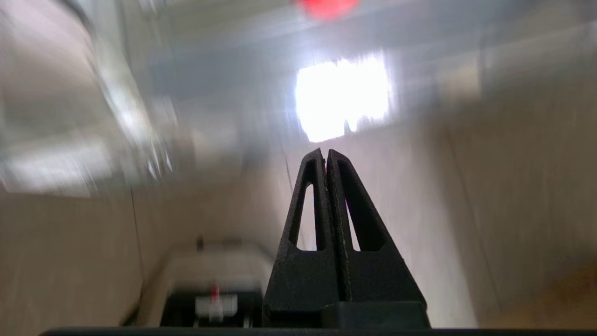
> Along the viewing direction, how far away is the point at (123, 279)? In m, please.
1.152
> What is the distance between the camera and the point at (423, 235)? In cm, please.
106.2
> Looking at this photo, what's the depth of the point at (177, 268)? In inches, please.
34.2
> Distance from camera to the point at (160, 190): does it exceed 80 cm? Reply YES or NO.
YES
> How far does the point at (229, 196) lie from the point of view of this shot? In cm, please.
115.2
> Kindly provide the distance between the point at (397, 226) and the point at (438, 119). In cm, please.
42.4
